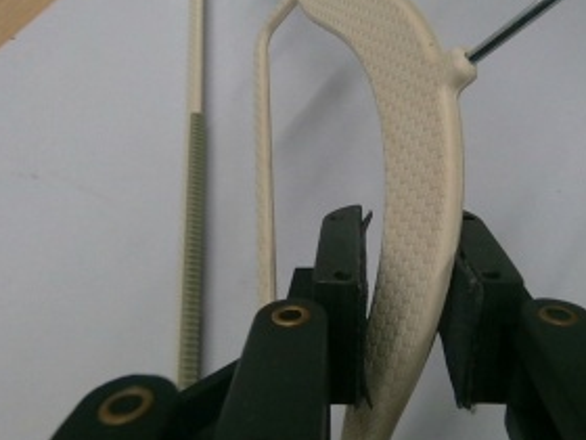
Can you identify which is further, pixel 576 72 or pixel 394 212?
pixel 576 72

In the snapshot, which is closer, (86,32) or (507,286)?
(507,286)

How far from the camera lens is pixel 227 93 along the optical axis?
8.41 inches

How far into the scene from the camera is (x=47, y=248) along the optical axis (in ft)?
0.679

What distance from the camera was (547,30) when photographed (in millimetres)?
176

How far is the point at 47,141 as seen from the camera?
23.5cm

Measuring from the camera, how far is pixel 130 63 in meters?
0.242

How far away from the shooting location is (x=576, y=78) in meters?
0.163

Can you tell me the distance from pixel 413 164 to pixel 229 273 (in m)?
0.109

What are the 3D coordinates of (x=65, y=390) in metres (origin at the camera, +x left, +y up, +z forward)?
(0.081, -0.062, 0.176)

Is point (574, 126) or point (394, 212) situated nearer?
point (394, 212)

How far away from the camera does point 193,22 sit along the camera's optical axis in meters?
0.241

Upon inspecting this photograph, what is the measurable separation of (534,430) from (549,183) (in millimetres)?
114

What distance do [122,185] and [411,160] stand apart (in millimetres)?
159

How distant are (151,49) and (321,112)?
105 mm

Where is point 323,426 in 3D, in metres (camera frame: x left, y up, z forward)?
(-0.004, -0.023, 0.051)

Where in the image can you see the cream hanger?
(415, 156)

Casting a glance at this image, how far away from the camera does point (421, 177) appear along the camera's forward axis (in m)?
0.080
